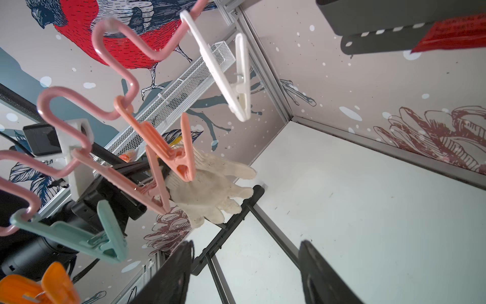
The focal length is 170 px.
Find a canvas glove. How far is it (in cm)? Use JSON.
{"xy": [203, 196], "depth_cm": 28.3}
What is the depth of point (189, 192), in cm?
27.1
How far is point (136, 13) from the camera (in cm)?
42.0
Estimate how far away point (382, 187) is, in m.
0.372
